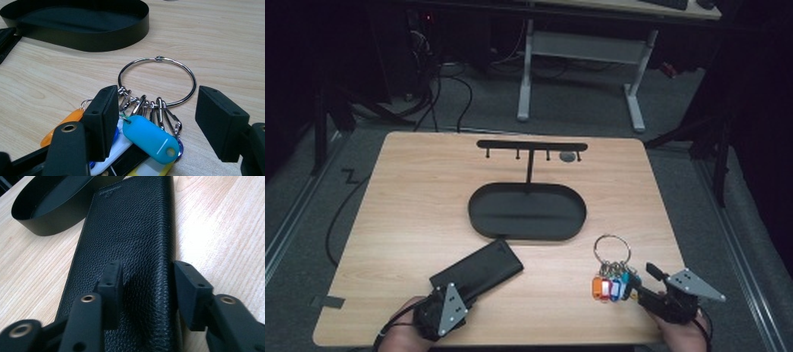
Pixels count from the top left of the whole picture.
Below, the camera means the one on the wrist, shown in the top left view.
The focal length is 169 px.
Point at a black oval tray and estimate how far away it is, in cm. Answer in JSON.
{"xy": [97, 36], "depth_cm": 22.9}
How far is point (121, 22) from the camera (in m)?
0.32
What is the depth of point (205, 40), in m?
0.26
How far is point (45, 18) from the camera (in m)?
0.35
